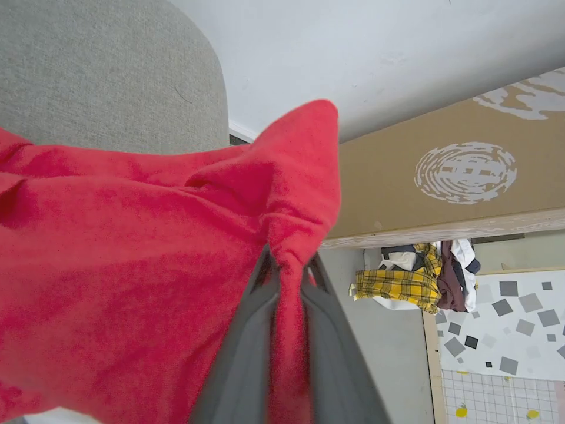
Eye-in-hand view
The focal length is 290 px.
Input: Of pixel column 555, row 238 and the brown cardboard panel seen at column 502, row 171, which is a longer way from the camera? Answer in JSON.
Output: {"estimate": "pixel column 555, row 238"}
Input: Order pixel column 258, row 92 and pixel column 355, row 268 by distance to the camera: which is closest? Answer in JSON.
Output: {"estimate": "pixel column 258, row 92"}
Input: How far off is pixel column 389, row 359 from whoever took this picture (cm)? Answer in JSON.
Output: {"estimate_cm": 137}
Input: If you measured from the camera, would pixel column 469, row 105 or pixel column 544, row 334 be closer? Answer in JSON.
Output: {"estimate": "pixel column 469, row 105"}
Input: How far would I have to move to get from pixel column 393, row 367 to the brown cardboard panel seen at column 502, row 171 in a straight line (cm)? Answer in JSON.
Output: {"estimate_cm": 121}
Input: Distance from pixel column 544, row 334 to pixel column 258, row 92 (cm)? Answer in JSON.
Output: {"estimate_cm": 173}
